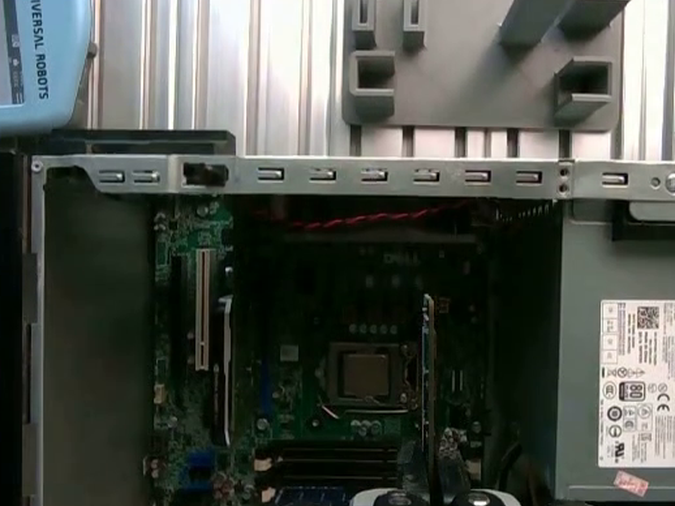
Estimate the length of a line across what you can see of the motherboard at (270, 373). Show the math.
Real size ≈ 24.2 cm
Edge pixels: (154, 370), (485, 380)
Size in pixels = sqrt((485 - 154)^2 + (380 - 370)^2) = 331 px
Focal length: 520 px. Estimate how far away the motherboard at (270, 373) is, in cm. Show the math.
Distance = focal length * real size / size in pixels = 520 * 24.2 / 331 = 38.0 cm
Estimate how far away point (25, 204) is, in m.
0.22
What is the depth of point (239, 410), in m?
0.32
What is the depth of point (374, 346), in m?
0.37
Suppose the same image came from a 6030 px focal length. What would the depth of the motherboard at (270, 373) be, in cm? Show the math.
Distance = focal length * real size / size in pixels = 6030 * 24.2 / 331 = 440.9 cm
